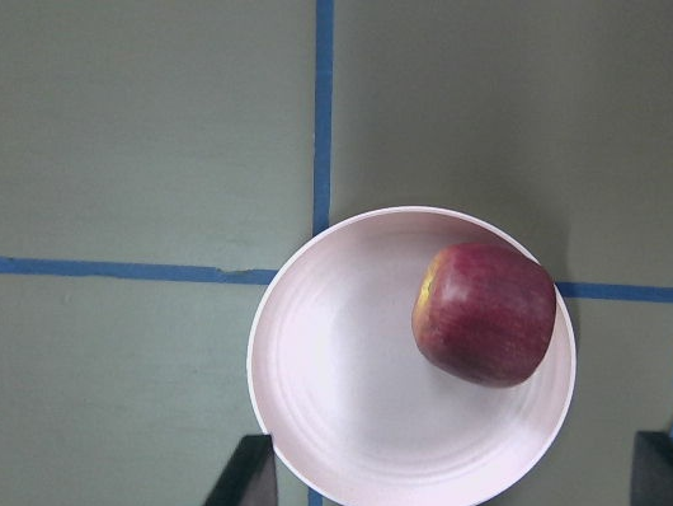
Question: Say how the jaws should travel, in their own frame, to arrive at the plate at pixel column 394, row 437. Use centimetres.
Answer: 2.6 left; 9.7 down; 21.8 forward

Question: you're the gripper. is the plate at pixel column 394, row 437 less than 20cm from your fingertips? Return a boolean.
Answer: False

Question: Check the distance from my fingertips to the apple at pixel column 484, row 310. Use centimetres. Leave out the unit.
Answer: 14.4

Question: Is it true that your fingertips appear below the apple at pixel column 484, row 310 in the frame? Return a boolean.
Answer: True

